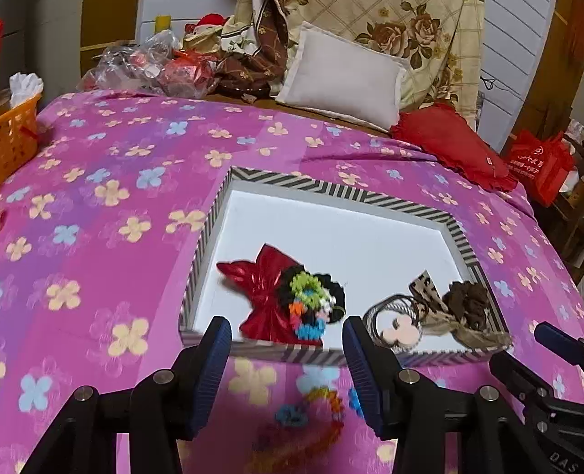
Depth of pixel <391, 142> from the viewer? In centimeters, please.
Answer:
61.7
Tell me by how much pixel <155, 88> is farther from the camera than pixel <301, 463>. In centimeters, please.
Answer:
52.9
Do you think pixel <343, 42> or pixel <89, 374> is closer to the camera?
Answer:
pixel <89, 374>
